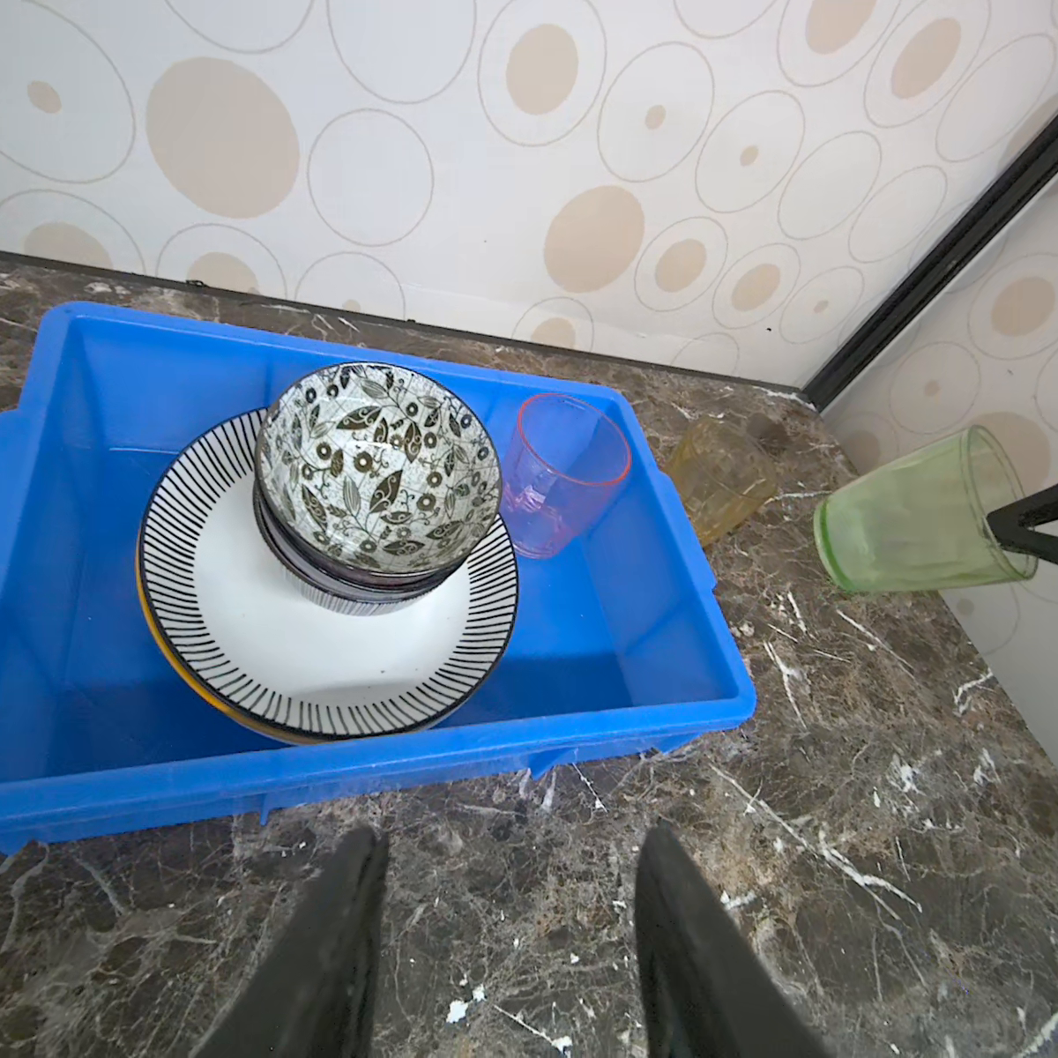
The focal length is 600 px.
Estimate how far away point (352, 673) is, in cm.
32.3
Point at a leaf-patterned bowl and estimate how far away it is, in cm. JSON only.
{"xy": [376, 457], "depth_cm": 33.8}
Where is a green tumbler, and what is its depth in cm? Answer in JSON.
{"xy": [899, 526], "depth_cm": 35.3}
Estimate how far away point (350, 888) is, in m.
0.08
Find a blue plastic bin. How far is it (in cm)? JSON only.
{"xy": [70, 743], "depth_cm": 28.3}
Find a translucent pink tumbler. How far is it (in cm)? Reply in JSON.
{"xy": [558, 516], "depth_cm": 40.8}
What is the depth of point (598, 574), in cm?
45.8
